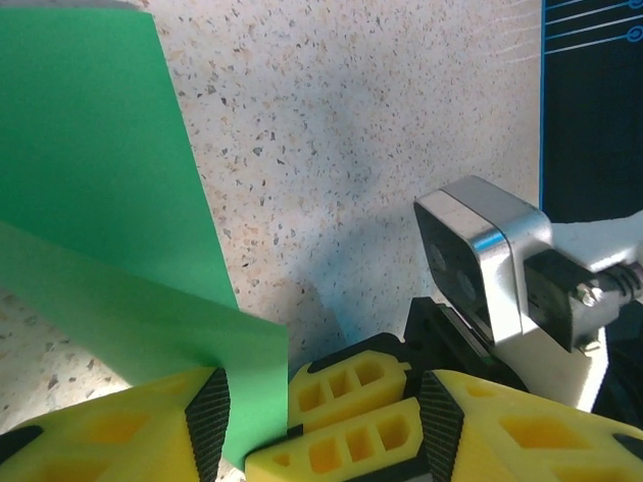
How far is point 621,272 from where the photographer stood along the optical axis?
99 millimetres

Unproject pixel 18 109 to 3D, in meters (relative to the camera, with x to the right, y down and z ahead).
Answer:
(-0.069, -0.030, 0.089)

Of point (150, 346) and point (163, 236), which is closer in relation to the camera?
point (150, 346)

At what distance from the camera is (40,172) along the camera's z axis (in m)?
0.093

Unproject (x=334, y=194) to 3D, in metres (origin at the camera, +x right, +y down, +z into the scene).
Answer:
(0.006, -0.021, 0.182)

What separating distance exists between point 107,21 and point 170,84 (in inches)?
0.84

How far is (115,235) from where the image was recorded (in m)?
0.108

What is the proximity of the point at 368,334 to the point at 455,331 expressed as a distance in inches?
2.45

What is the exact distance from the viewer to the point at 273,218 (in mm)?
153

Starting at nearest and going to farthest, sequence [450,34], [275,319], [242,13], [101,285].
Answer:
[101,285], [242,13], [275,319], [450,34]

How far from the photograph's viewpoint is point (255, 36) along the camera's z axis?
141 mm

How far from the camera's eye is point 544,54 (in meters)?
0.546

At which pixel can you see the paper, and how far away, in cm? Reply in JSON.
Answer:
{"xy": [85, 181], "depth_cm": 10.1}

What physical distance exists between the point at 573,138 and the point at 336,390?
56.4 centimetres

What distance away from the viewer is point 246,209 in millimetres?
143

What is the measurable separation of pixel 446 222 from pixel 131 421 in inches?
3.68

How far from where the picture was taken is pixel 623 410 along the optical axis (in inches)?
5.61

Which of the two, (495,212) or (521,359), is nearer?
(495,212)
